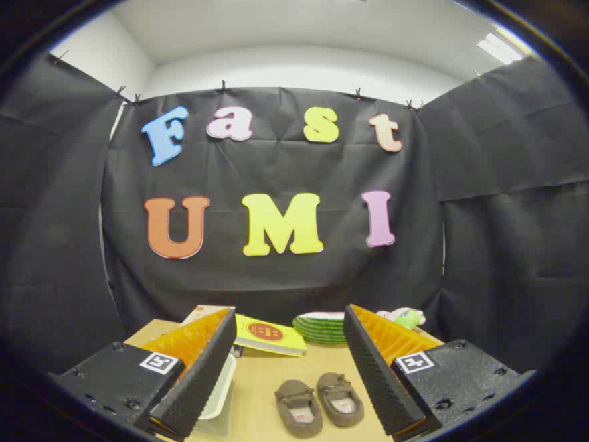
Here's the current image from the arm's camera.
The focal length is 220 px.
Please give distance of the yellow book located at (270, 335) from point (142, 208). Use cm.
92.8 centimeters
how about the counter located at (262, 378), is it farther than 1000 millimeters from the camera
Nope
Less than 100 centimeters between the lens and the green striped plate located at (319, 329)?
Yep
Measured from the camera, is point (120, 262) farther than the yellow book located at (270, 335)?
Yep
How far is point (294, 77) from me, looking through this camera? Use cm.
114.0 centimeters
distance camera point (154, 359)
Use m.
0.060 meters
